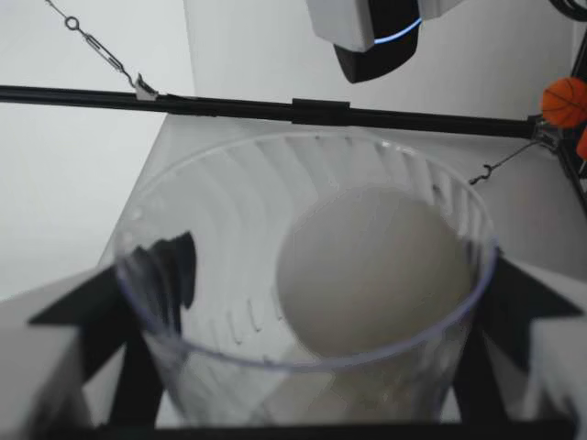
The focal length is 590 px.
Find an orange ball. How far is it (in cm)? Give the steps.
Location: (565, 95)
Edge pixels: (564, 78), (564, 127)
Span in the image = 127 - 78 = 49 px
True span: about 6.4 cm
Depth = focal length * true span / span in the image = 590 * 6.4 / 49 = 77.1 cm
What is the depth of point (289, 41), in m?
0.835
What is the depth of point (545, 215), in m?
0.714
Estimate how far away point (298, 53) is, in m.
0.842
